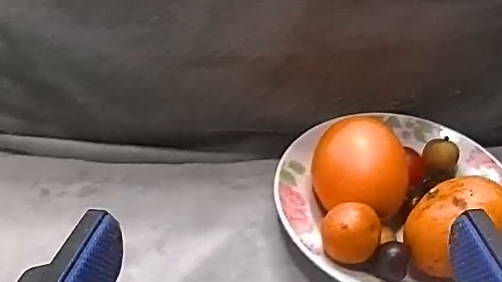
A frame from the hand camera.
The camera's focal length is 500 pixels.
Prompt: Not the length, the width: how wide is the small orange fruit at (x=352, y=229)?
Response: about 3cm

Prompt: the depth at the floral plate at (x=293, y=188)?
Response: about 34cm

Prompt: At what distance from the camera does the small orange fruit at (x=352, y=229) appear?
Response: about 28cm

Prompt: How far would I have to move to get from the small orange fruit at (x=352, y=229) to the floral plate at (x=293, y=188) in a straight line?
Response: about 7cm

